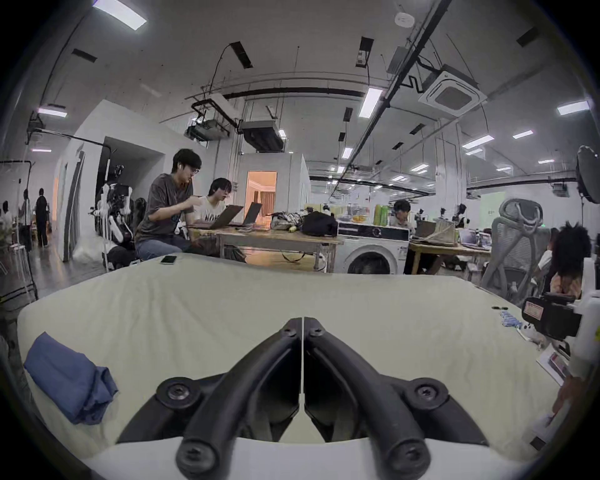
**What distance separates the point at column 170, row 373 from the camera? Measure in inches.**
8.1in.

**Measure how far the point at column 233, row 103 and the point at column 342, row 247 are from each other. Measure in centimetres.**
635.8cm.

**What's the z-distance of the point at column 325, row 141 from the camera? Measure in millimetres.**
6963mm.

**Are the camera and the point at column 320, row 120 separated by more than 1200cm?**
No.

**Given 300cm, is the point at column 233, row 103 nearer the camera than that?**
No.

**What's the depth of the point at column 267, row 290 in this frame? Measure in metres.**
0.666m.

